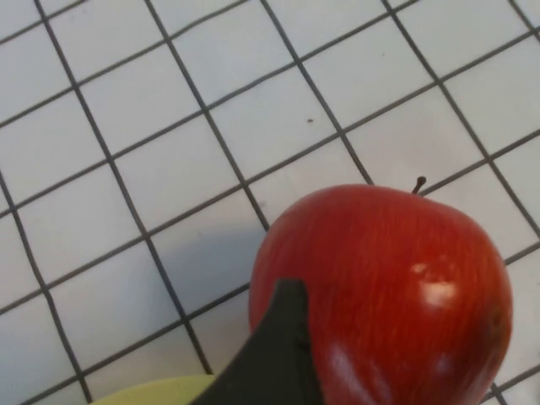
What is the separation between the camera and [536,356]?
20.1 centimetres

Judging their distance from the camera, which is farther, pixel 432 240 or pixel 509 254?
pixel 509 254

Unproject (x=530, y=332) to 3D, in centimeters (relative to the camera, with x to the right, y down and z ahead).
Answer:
(10.4, 4.9, 20.3)

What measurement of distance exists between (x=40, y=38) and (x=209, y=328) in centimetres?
16.8

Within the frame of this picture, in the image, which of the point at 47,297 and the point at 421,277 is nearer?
the point at 421,277

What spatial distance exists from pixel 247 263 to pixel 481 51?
143 millimetres

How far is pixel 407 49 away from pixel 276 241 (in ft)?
0.435

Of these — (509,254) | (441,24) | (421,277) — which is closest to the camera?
(421,277)

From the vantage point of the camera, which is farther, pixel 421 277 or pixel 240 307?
pixel 240 307

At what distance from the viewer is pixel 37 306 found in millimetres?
225

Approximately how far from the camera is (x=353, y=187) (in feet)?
0.510

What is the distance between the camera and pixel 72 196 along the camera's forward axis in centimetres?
23.6

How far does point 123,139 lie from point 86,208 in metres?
0.036

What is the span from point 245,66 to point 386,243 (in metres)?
0.139

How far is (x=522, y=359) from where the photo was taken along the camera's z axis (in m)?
0.201

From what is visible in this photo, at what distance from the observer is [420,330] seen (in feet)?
0.411

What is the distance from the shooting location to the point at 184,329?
0.711ft

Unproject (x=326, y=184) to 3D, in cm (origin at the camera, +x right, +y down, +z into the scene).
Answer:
(2.7, -1.1, 22.5)

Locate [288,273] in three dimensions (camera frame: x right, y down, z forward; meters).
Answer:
(0.006, 0.018, 0.144)

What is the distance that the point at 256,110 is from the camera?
0.237 metres

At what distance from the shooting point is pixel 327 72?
238 mm

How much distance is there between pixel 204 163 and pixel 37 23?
0.116 meters

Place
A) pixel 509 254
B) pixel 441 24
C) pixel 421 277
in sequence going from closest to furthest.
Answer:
pixel 421 277, pixel 509 254, pixel 441 24
